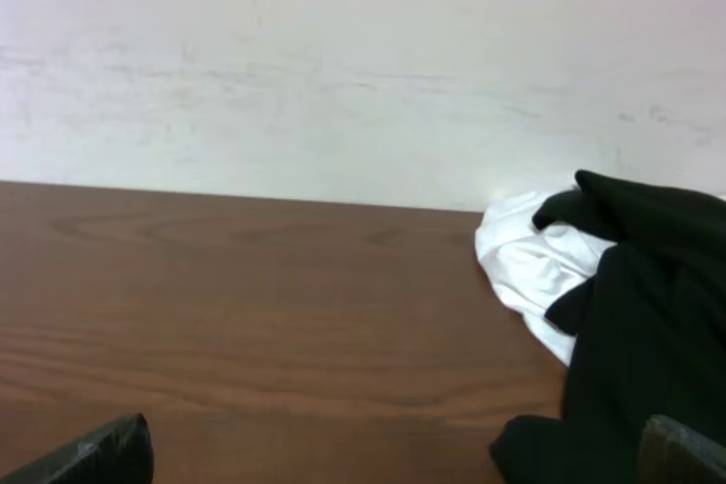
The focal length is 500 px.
Q: Where, left or right, would the white cloth at (538, 262) be in a top-bottom flipped copy of the picture?
(1) left
(2) right
A: (2) right
Q: Which way, right or left, is the wrong direction to pan the camera to centre the white cloth at (538, 262)?
(1) right
(2) left
A: (2) left
